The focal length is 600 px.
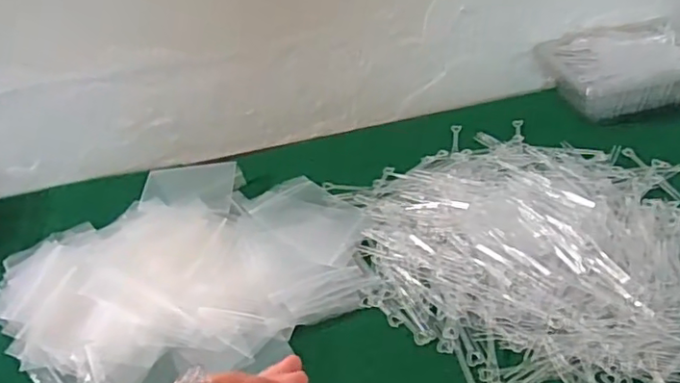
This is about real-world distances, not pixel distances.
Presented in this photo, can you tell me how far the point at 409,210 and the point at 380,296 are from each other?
0.10 m

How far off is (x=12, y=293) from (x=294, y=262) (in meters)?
0.24

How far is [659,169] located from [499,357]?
0.28 metres

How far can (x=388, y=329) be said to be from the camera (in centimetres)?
46.8

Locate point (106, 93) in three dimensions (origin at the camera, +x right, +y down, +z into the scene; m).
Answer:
(-0.244, -0.102, 0.656)

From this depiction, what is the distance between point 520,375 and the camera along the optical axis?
1.352 feet

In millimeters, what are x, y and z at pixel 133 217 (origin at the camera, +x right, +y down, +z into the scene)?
(-189, 24, 570)

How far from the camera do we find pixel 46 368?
47.6 cm

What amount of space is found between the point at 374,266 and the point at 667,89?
1.219 feet

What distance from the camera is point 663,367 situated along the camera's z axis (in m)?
0.40

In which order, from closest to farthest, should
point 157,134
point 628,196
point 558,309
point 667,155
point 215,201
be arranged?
point 558,309 → point 628,196 → point 215,201 → point 157,134 → point 667,155

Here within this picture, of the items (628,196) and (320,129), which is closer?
(628,196)

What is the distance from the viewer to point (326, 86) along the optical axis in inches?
26.89

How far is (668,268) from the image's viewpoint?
44.5 cm

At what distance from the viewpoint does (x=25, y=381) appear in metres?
0.47

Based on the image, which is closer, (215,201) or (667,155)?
(215,201)

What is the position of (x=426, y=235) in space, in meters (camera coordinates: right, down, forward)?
(0.077, 0.039, 0.518)

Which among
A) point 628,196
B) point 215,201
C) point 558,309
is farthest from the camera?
point 215,201

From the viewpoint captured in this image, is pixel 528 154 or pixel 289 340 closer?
pixel 289 340

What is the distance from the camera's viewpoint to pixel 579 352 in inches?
16.22

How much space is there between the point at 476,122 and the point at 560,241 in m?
0.23

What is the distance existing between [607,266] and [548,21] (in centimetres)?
34.9

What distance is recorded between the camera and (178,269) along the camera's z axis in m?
0.53
